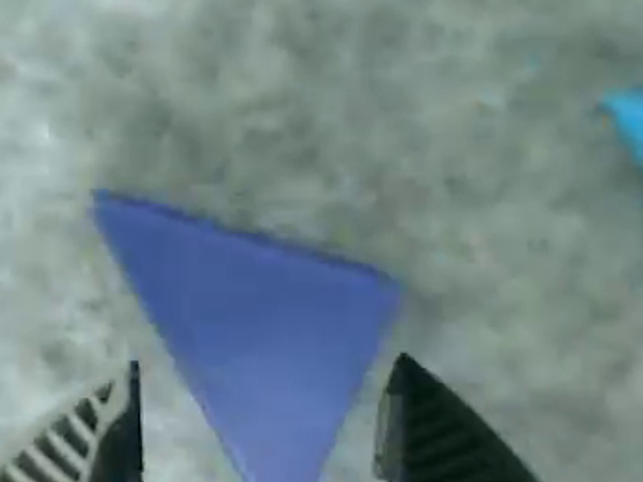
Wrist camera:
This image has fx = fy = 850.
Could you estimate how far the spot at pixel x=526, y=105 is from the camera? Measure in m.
0.113 meters.
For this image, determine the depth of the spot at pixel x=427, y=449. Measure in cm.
10.4 centimeters.
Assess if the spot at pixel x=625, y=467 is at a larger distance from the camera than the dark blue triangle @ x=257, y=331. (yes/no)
Yes.
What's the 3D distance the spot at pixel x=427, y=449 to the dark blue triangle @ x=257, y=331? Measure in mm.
26 millimeters.
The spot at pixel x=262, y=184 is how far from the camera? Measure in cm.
11.2 centimeters.
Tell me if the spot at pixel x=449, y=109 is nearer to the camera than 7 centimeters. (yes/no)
No.
